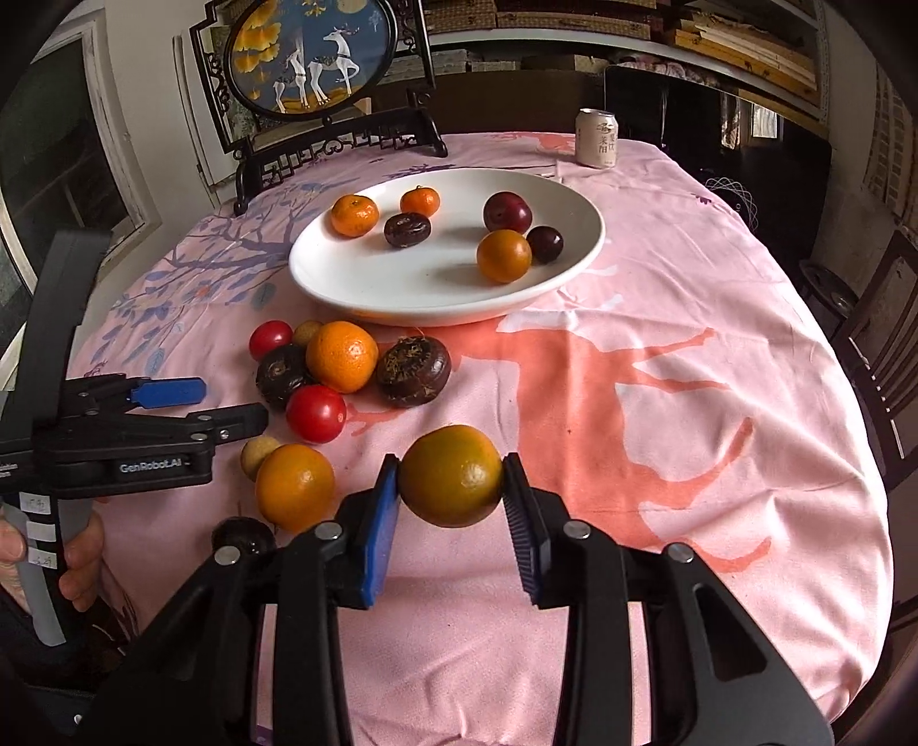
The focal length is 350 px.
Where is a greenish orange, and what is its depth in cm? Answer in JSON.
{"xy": [452, 475], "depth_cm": 10.5}
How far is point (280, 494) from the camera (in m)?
0.13
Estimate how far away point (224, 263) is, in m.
0.36
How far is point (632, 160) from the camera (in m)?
0.45
